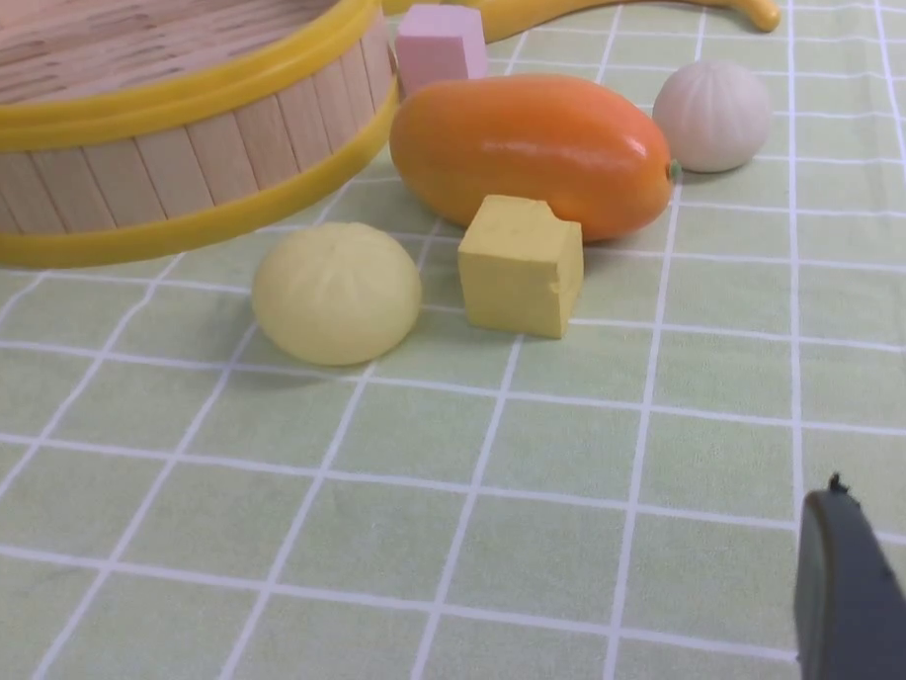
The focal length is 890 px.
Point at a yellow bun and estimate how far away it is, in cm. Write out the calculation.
Location: (336, 291)
Edges: (251, 294), (422, 294)
Size in pixels = 422 - 251 = 171 px
Actual size ≈ 5.5 cm
Distance from the camera = focal length · actual size / size in pixels = 890 · 5.5 / 171 = 28.6 cm
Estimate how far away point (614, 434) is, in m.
0.278
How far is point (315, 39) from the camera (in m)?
0.349
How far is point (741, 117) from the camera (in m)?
0.364
